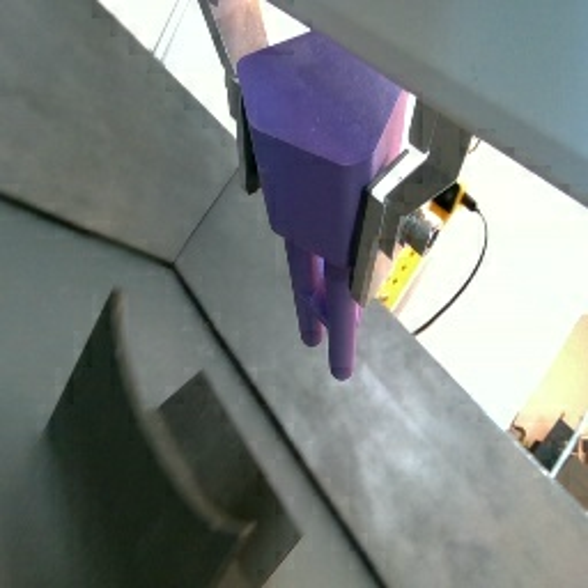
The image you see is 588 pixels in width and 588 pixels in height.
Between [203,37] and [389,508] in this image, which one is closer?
[389,508]

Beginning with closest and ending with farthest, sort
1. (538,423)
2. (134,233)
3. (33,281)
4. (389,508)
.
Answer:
1. (33,281)
2. (389,508)
3. (134,233)
4. (538,423)

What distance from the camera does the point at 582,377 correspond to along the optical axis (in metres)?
3.899

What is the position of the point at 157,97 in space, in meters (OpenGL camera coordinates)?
(-0.174, 0.200, -0.478)

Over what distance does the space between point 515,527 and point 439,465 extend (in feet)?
0.256

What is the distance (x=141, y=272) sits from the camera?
424 millimetres

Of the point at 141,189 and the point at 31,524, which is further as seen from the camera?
the point at 141,189

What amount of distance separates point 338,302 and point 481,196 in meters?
0.480

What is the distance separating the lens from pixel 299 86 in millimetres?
119

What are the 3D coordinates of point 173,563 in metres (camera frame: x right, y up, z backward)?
(-0.047, -0.083, -0.148)

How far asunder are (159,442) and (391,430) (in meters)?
0.289

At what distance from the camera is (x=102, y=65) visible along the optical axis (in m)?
0.410

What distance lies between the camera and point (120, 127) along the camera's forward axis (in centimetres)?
42.6

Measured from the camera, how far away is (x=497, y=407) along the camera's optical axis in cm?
47.4

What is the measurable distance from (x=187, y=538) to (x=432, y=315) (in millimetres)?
484

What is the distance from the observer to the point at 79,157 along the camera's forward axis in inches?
14.99

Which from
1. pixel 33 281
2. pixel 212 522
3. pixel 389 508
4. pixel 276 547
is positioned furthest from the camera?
pixel 389 508

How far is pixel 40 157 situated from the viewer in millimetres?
348

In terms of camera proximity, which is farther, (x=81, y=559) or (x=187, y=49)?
(x=187, y=49)

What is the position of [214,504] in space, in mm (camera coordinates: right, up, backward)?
(-48, -103, -237)

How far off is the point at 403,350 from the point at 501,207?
0.235 metres

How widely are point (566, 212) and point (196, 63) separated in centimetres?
78.9

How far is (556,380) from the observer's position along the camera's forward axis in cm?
402.8
